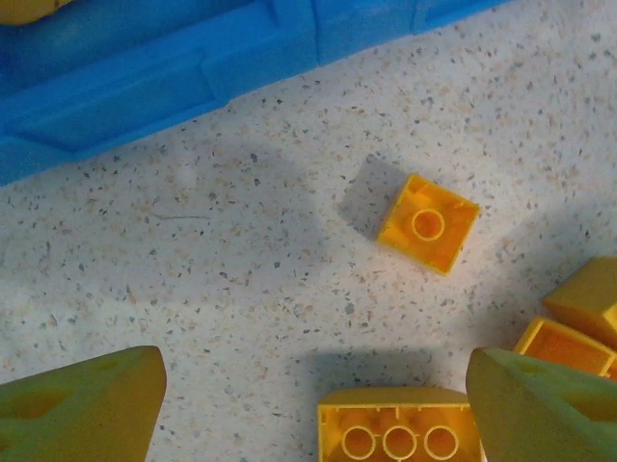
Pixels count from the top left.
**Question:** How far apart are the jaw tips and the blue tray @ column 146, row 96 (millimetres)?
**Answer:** 111 millimetres

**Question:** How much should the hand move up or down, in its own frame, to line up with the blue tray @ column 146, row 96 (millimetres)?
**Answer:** up: 55 millimetres

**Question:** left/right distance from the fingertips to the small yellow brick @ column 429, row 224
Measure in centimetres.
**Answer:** right: 4.8 centimetres

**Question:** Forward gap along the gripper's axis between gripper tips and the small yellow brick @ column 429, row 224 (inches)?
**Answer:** 2.9 inches

